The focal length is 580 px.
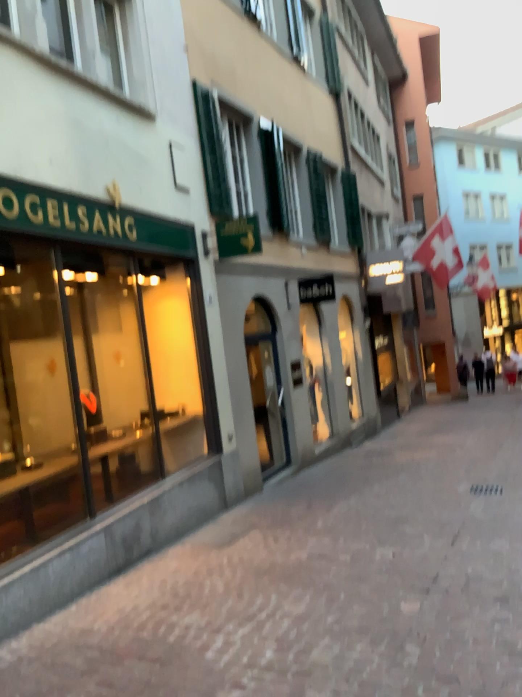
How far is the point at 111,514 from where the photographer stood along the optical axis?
15.6 feet

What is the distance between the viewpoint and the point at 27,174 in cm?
421

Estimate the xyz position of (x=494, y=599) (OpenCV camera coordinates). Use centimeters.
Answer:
(144, 158, 356)

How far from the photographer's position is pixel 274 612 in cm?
363

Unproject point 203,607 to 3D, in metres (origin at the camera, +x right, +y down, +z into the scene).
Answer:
(-0.37, 1.75, 3.83)

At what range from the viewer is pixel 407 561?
433cm

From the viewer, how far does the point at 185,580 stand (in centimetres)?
437

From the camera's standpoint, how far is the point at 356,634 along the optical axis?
323cm

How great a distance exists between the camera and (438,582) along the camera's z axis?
388cm

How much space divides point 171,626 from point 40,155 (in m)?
3.37

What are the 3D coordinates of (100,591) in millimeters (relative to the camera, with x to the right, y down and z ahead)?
(-1188, 1863, 4340)

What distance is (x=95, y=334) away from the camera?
16.3 feet

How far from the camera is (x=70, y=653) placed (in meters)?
3.35

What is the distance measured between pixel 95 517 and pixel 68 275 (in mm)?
1979
